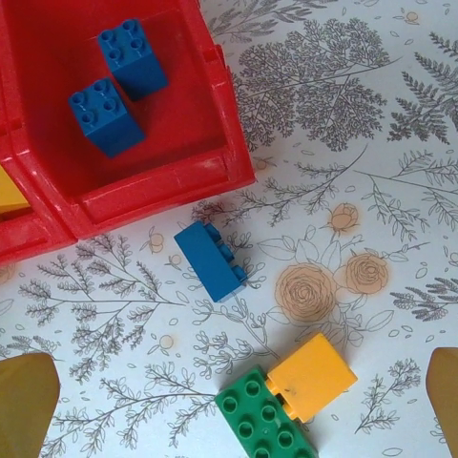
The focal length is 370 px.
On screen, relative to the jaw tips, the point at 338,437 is lower.
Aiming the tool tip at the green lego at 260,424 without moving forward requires 0.01 metres right and 0.12 metres down.
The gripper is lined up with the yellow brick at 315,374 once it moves 0.04 metres right and 0.09 metres down.
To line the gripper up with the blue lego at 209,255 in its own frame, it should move 0.02 metres left and 0.04 metres down.
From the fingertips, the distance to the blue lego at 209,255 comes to 0.13 metres.
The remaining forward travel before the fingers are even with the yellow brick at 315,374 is 0.08 metres.
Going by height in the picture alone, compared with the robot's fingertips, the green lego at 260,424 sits lower.
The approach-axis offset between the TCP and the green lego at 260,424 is 0.08 metres.
